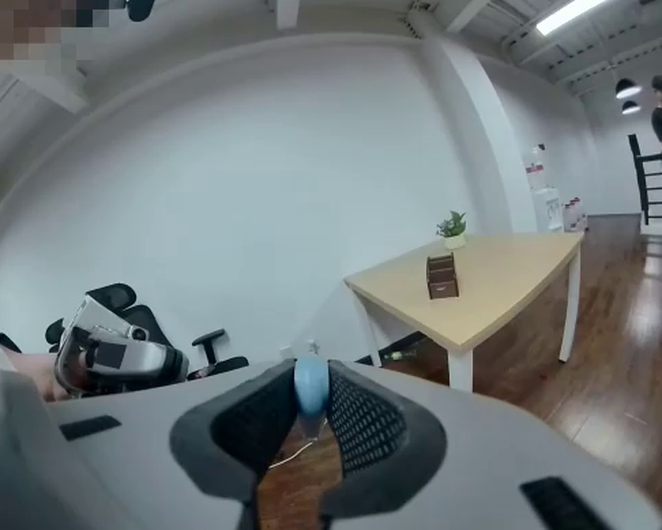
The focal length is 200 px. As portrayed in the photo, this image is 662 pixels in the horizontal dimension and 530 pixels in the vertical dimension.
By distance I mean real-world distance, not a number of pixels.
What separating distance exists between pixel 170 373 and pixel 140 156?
65.81 inches

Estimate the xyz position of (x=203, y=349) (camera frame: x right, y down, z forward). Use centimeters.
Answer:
(-85.4, 58.3, 119.9)

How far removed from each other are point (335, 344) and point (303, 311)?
1.154 ft

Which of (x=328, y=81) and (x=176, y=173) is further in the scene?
(x=328, y=81)

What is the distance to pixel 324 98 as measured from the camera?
1.225m

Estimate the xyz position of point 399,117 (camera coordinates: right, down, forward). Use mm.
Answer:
(558, -1152, 1376)

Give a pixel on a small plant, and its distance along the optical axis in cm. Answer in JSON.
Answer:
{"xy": [451, 229], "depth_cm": 115.9}

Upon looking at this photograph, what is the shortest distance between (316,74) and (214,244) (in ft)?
4.720

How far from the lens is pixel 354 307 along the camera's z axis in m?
1.439

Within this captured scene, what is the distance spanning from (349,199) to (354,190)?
0.262 feet

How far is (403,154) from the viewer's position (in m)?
1.416

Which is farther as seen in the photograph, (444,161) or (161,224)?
(444,161)

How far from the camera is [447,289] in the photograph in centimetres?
66.5

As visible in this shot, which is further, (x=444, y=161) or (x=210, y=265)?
(x=444, y=161)

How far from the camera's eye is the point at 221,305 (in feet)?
3.970

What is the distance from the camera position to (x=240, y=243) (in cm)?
120.6

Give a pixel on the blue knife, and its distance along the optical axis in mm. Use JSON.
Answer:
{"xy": [311, 380], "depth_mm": 98}

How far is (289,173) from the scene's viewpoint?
1.234 meters

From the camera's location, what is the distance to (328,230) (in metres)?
1.337
